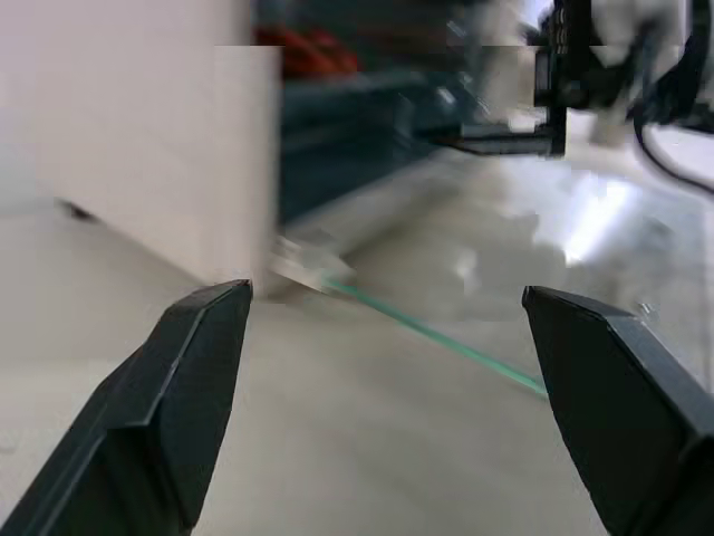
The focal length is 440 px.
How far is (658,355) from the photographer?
0.219 feet

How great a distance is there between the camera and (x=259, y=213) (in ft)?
0.591

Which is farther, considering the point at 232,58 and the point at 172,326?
the point at 232,58

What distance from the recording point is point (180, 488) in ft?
0.208

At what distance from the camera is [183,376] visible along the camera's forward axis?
65mm

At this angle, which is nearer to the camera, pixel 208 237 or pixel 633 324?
pixel 633 324

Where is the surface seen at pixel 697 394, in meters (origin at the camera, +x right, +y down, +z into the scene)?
(0.048, 0.018, 0.060)

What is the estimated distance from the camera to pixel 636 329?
7.2cm

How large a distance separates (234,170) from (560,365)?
5.28 inches

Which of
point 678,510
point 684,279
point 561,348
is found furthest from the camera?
point 684,279

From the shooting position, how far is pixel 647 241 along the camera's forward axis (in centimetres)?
31.8

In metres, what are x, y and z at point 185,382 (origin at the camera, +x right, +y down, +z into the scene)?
(-0.025, 0.017, 0.065)

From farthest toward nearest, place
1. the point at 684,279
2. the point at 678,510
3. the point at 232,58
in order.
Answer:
the point at 684,279 > the point at 232,58 > the point at 678,510

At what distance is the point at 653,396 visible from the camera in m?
0.061

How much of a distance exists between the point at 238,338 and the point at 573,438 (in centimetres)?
6.7

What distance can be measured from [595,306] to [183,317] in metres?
0.074

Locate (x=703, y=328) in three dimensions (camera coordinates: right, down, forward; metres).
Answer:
(0.192, 0.033, 0.240)

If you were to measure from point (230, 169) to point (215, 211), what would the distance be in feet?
0.074

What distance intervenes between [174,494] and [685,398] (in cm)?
7.3

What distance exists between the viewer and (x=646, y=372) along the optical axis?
2.51 inches

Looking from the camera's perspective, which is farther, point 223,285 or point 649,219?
point 649,219

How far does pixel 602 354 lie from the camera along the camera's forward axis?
2.82 inches
